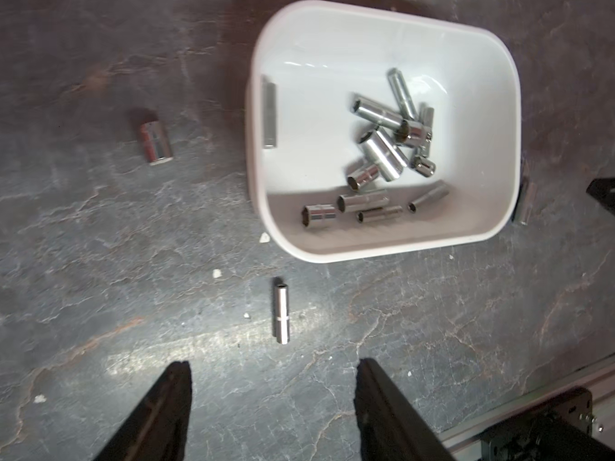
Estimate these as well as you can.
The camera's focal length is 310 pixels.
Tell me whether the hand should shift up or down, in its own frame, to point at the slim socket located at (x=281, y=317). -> Down.
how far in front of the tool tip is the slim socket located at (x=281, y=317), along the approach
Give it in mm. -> 130 mm.
